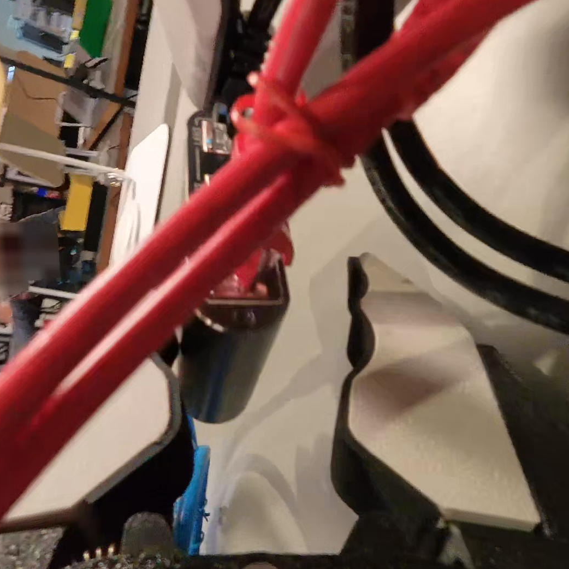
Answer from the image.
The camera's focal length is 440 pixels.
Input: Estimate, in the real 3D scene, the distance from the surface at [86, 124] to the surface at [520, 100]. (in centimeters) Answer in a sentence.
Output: The surface at [520, 100] lies at a distance from the surface at [86, 124] of about 212.1 cm.
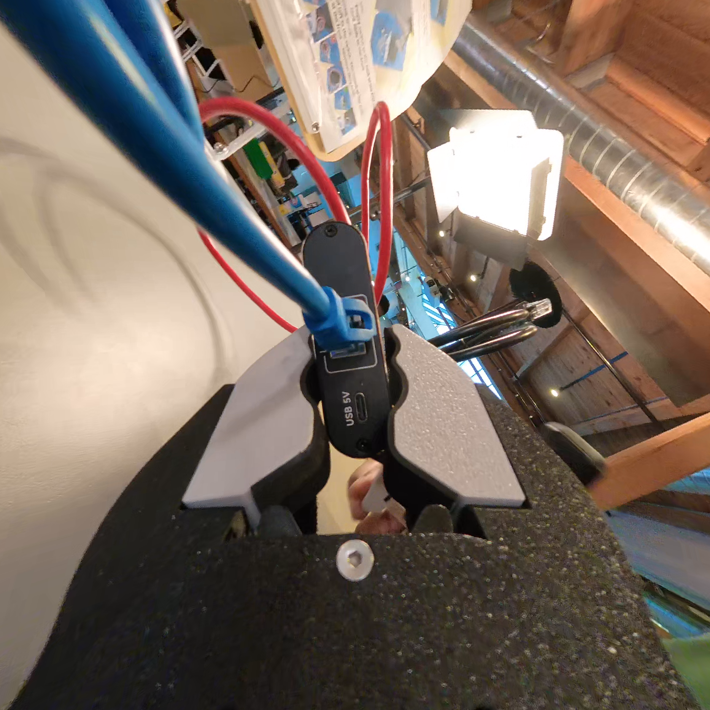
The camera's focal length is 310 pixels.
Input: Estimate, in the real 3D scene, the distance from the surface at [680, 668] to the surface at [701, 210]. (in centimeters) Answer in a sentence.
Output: The surface at [701, 210] lies at a distance from the surface at [680, 668] of about 211.7 cm.
